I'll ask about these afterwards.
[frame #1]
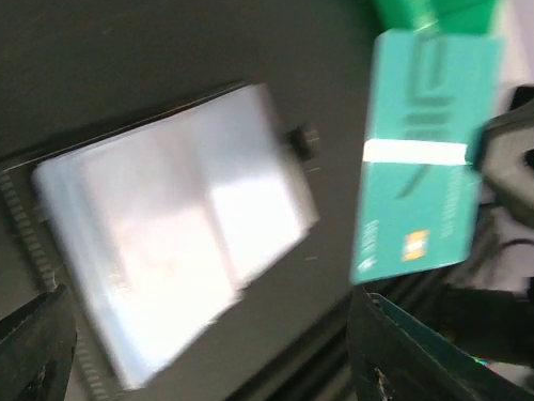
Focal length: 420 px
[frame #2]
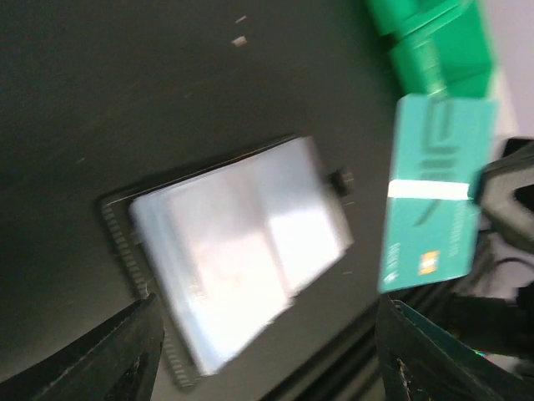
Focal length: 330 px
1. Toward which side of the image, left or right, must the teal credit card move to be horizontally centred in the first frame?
left
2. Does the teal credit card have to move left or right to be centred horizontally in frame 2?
left
